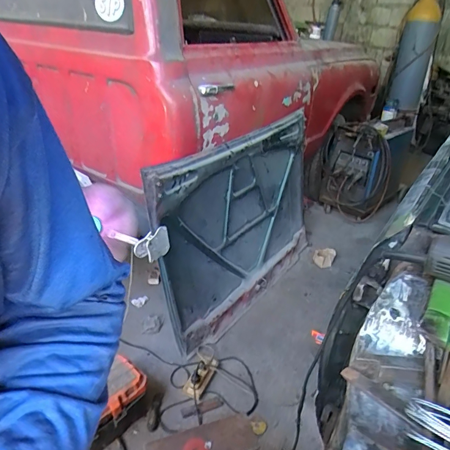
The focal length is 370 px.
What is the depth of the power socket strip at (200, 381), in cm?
155.5
